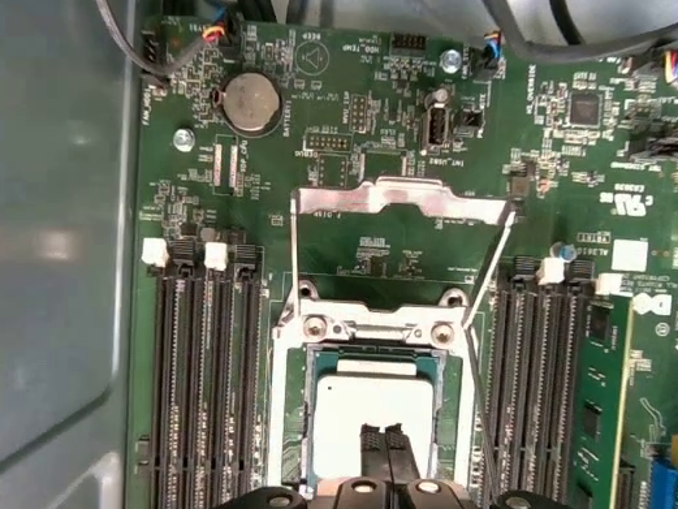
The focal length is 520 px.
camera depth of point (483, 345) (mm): 194
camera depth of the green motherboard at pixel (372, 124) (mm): 193
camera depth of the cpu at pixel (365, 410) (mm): 186
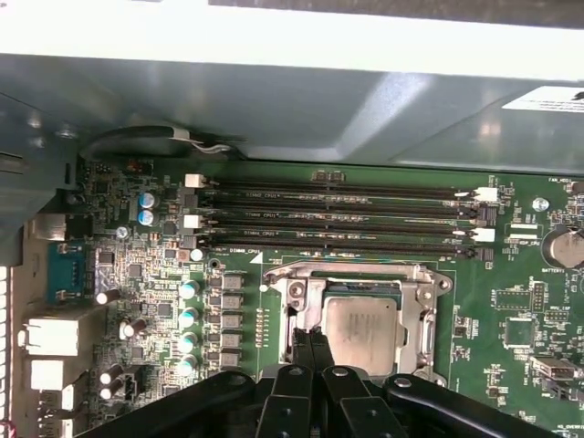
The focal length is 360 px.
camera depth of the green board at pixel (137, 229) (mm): 198
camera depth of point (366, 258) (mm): 200
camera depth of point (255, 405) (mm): 105
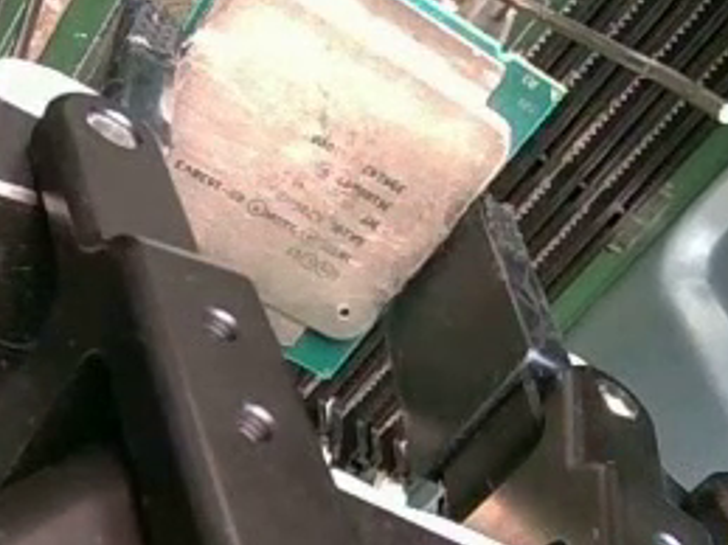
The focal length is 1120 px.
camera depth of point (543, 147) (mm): 223
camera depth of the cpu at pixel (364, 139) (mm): 148
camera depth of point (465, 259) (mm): 152
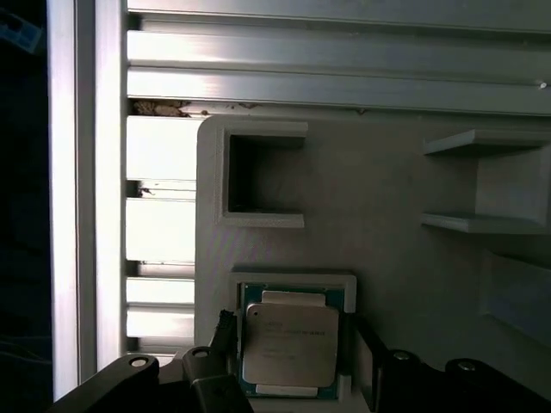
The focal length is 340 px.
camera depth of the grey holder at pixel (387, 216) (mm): 164
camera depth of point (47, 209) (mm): 988
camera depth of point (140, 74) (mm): 164
